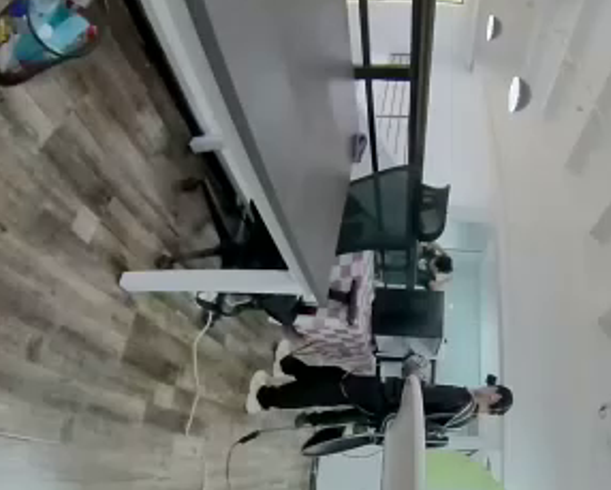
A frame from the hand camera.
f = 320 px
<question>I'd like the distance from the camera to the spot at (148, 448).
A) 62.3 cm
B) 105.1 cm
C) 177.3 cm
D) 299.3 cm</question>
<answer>B</answer>
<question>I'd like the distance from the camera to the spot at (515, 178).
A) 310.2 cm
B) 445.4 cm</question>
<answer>B</answer>
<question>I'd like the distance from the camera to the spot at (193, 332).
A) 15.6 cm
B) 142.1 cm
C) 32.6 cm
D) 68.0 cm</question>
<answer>B</answer>
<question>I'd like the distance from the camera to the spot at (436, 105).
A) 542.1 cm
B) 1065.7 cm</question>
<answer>A</answer>
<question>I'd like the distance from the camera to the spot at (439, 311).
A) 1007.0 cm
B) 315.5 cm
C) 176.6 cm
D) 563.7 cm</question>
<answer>C</answer>
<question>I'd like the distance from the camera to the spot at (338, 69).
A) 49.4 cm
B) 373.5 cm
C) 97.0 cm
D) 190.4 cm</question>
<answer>C</answer>
